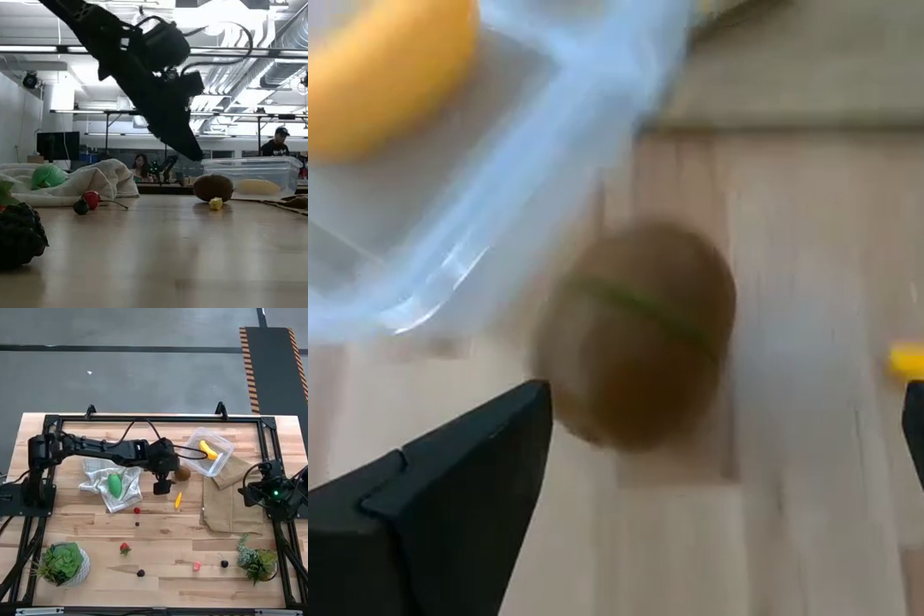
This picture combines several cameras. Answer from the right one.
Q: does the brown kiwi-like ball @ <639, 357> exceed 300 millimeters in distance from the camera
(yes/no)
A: No
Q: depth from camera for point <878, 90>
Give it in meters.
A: 0.194 meters
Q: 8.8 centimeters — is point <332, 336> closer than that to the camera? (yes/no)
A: No
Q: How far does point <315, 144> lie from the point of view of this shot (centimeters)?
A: 21.3 centimeters
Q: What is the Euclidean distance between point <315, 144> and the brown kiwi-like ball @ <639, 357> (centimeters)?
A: 15.1 centimeters
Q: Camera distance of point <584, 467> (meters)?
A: 0.176 meters
